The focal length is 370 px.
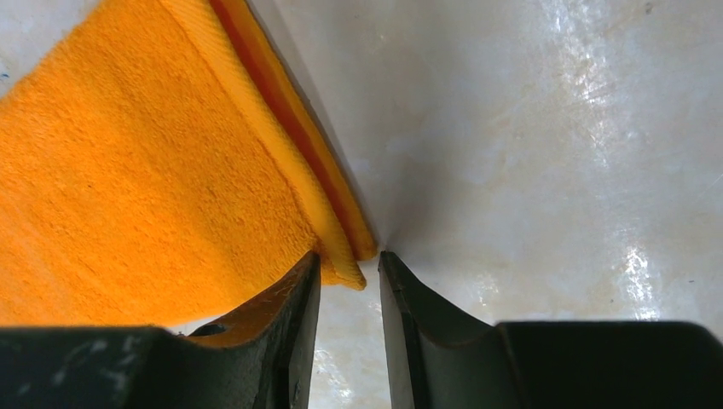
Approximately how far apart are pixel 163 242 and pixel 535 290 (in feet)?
0.536

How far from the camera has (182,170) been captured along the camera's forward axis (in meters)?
0.148

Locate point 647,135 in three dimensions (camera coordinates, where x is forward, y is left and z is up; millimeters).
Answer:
(107, -84, 21)

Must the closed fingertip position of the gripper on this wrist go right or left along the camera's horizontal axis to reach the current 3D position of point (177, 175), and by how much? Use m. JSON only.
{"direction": "left", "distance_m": 0.071}

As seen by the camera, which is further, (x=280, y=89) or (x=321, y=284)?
(x=321, y=284)

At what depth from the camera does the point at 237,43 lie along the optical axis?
11.8cm

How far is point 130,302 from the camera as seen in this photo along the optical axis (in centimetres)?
19.8

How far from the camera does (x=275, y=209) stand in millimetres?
146

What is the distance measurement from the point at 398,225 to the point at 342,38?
0.227ft

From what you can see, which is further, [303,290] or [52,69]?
[52,69]

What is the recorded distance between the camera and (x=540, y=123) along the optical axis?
4.44 inches

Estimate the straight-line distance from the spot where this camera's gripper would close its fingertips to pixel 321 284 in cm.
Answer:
2.3

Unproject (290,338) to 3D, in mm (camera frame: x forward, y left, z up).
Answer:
(82, 16, -29)

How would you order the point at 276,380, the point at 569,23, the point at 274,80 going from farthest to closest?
1. the point at 274,80
2. the point at 569,23
3. the point at 276,380

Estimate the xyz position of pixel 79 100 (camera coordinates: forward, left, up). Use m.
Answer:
(0.144, 0.112, 0.042)

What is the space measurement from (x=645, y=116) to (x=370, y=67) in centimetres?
8.2

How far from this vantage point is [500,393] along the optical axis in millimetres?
38

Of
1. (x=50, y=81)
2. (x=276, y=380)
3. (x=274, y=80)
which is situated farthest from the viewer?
(x=50, y=81)

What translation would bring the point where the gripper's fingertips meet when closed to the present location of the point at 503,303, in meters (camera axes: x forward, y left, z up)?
(0.001, -0.062, -0.019)

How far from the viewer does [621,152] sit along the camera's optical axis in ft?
0.365

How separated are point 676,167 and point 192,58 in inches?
6.26

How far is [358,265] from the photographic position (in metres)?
0.156

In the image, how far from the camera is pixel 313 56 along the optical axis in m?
0.119

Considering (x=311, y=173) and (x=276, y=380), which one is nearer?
(x=276, y=380)

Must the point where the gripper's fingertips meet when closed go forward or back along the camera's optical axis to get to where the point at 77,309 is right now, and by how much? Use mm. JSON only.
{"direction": "forward", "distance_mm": 62}

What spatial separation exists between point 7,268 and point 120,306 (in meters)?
0.073

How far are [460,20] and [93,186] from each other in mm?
166
